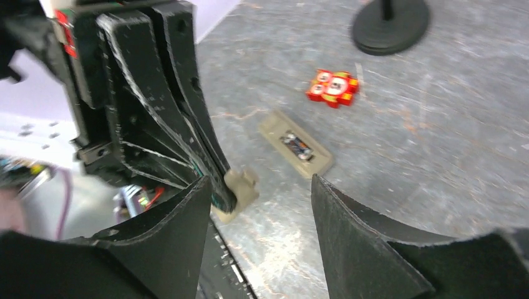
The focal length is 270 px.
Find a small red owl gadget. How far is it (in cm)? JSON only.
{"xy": [335, 86], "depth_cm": 40.2}
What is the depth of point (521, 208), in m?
0.276
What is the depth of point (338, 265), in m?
0.093
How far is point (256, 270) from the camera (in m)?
0.363
